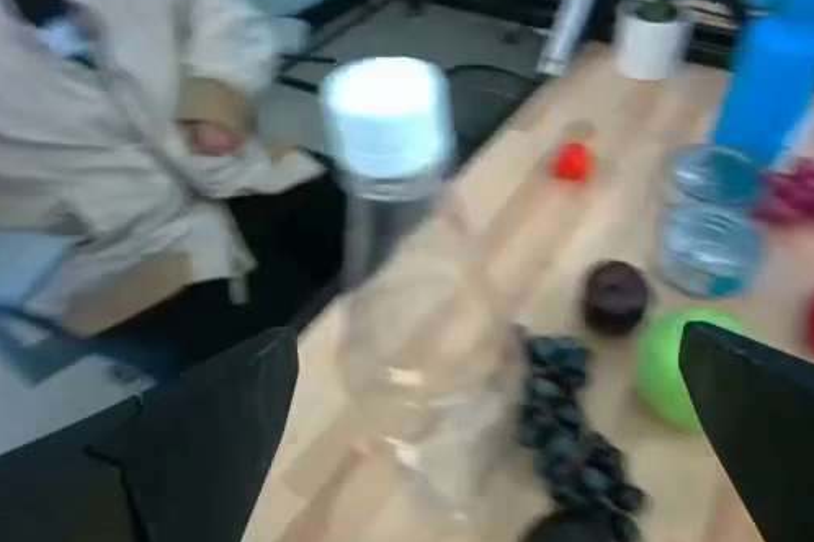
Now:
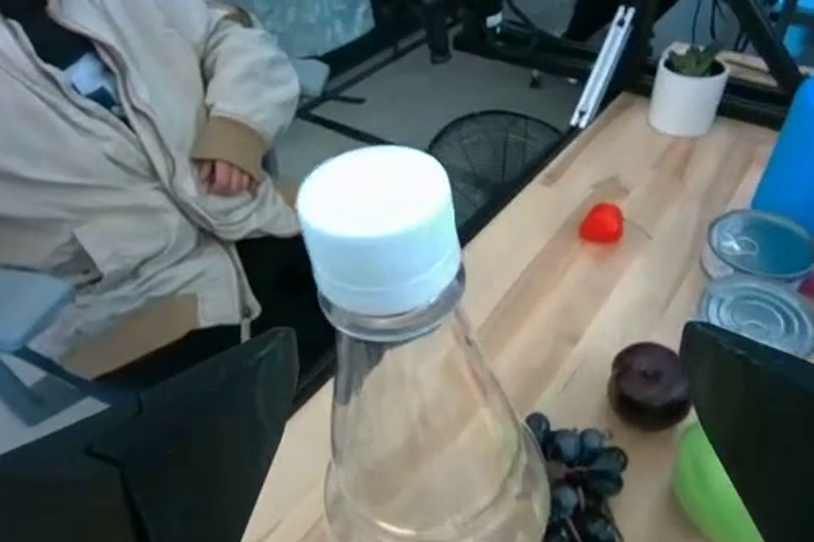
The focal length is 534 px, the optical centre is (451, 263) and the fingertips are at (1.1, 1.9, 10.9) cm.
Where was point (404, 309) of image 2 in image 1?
[409, 173]
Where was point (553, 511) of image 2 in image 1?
[528, 396]
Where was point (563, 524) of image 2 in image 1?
[536, 410]
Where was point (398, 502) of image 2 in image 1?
[403, 350]
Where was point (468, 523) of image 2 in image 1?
[457, 370]
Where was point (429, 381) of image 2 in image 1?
[426, 241]
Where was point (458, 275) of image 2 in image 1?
[451, 158]
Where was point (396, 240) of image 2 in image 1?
[404, 119]
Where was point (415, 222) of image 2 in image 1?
[417, 109]
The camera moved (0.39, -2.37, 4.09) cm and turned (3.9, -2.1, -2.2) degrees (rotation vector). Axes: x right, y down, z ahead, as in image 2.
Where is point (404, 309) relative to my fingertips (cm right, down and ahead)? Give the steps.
Match in image 1: (409, 173)
Lens distortion: small
Without the rotation = (409, 173) rotated by (-3.9, 2.1, 2.2) degrees = (432, 209)
Disparity in y = 209 − 309 = -100 px
Pixels from centre = 209 − 263 = -54 px
Depth = (focal length × move down − pixels from centre × move ahead) / disparity = (534 × (-2.37) − (-54) × 4.09) / (-100) = (-1265.58 − (-220.86)) / (-100) = -1044.72 / (-100) = 10.4 cm
Right of the camera = (x − centre x) × depth / focal length = (404 − 451) × 10.4 / 534 = -0.9 cm
Down from the camera = (y − centre y) × depth / focal length = (309 − 263) × 10.4 / 534 = 0.9 cm
Offset = (right, down, depth) − fingertips = (-0.9, 0.9, 10.4) − (1.1, 1.9, 10.9) = (-2.0, -1.0, -0.5) cm
Between the fingers? maybe
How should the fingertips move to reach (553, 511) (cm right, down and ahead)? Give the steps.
Match in image 1: (528, 396)
Lens distortion: small
Without the rotation = (528, 396) rotated by (-3.9, 2.1, 2.2) degrees = (544, 440)
Disparity in y = 440 − 511 = -71 px
Pixels from centre = 440 − 263 = 177 px
Depth = (focal length × move down − pixels from centre × move ahead) / disparity = (534 × (-2.37) − 177 × 4.09) / (-71) = (-1265.58 − 723.93) / (-71) = -1989.51 / (-71) = 28.0 cm
Right of the camera = (x − centre x) × depth / focal length = (553 − 451) × 28.0 / 534 = 5.3 cm
Down from the camera = (y − centre y) × depth / focal length = (511 − 263) × 28.0 / 534 = 13.0 cm
Offset = (right, down, depth) − fingertips = (5.3, 13.0, 28.0) − (1.1, 1.9, 10.9) = (4.2, 11.1, 17.1) cm
Between the fingers? no
